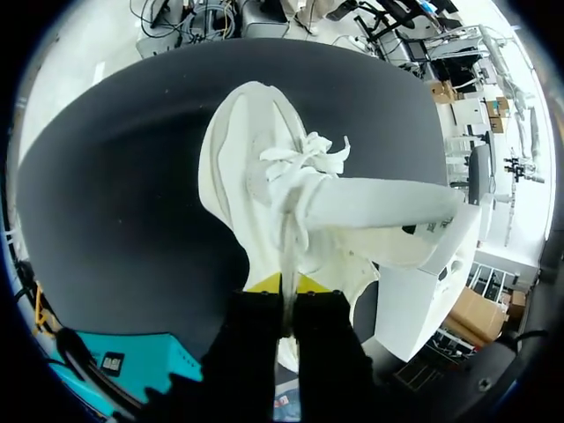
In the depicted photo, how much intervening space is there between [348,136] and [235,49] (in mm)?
218

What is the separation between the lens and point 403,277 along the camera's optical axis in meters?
0.269

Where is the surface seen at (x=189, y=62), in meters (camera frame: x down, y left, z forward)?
(-0.193, 0.134, 0.166)

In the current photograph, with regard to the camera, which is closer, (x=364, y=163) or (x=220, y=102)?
(x=220, y=102)

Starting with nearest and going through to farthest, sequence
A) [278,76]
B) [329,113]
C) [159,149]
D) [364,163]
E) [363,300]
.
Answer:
1. [159,149]
2. [278,76]
3. [329,113]
4. [364,163]
5. [363,300]

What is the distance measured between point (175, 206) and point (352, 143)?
0.877 feet

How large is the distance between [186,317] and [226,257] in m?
0.125

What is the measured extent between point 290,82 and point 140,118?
20.9cm

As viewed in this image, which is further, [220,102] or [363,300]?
[363,300]

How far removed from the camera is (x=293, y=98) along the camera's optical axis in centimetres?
22.7

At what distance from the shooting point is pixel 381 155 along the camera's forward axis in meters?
0.298

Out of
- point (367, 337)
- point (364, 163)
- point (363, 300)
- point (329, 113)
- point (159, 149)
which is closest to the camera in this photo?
point (159, 149)

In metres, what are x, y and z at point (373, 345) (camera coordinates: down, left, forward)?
(0.440, -0.264, 0.409)

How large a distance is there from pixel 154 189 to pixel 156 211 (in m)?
0.028

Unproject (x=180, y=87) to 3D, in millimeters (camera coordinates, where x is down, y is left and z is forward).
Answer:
(-149, 138, 170)

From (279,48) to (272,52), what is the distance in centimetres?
1.5

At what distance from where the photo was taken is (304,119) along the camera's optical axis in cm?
23.7

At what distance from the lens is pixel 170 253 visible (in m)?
0.195

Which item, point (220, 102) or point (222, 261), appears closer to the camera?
point (220, 102)

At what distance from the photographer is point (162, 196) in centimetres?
18.4

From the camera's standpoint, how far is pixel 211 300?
22.1cm

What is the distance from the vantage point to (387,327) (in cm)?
32.9

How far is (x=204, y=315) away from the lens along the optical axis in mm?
219
